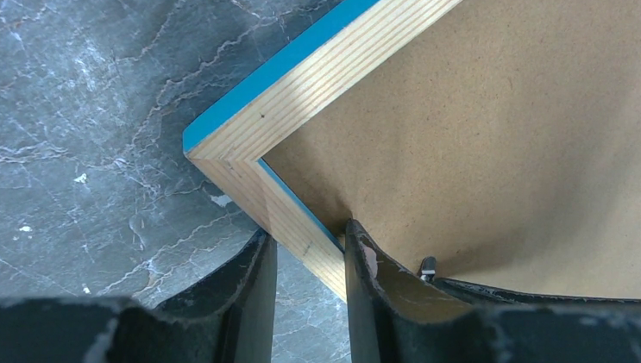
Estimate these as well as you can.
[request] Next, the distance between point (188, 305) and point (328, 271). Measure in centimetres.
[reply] 9.3
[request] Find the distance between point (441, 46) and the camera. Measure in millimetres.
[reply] 124
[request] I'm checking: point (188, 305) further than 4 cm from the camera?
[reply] yes
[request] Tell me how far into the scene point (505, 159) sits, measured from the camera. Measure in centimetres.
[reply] 16.1
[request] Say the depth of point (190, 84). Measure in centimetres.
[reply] 11.4
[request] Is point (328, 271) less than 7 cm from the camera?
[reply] no
